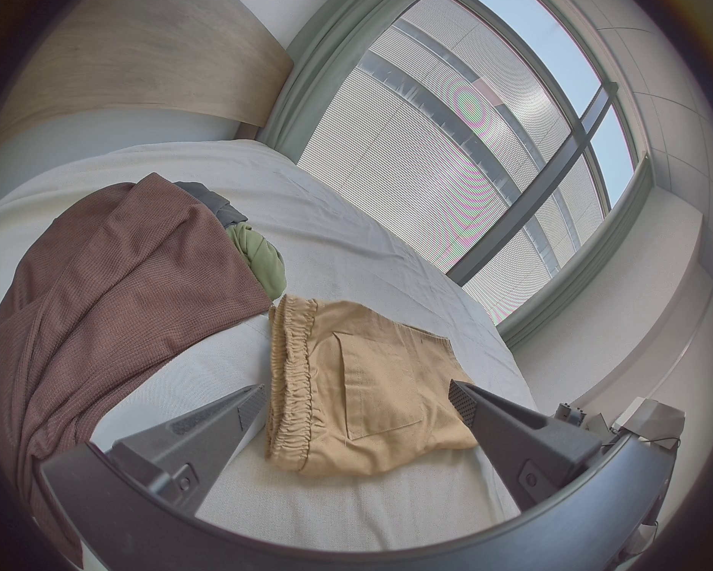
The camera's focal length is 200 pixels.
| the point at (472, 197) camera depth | 44.3 inches |
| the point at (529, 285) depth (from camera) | 53.9 inches |
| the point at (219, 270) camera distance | 7.3 inches |
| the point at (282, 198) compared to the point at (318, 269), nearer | the point at (318, 269) |
